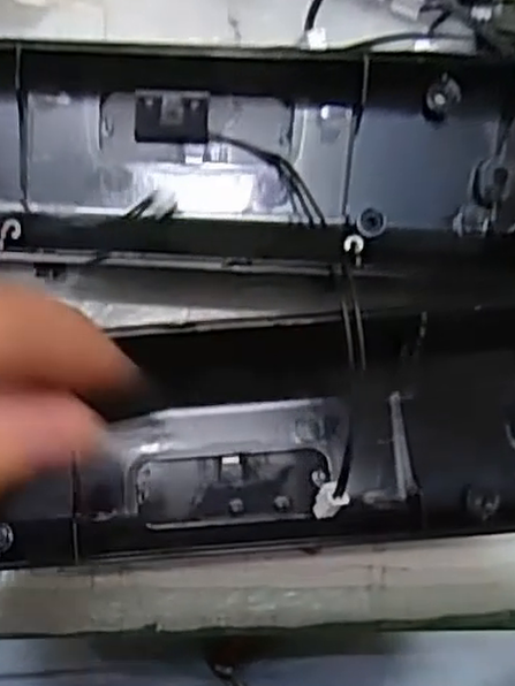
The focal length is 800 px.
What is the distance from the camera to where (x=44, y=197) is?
0.863 feet

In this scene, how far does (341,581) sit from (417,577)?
25 millimetres

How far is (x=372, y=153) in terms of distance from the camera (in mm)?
276

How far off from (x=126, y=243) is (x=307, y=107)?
71 mm

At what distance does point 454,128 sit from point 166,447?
135 mm

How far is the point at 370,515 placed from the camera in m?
0.257

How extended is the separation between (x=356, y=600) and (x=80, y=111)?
183 mm

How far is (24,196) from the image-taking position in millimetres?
262

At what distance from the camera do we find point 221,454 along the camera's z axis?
0.837 ft

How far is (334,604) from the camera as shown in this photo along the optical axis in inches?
10.29

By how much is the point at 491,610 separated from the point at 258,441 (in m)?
0.096

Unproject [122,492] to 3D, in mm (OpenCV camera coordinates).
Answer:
(-43, 48, 249)

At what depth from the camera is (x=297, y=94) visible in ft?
0.896

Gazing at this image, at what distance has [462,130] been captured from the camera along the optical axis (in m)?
0.275

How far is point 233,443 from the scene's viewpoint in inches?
10.07

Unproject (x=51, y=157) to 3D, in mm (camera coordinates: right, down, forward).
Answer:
(-67, -59, 264)

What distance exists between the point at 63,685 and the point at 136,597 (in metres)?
0.213

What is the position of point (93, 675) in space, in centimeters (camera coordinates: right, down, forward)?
(-9.2, 18.9, 42.8)
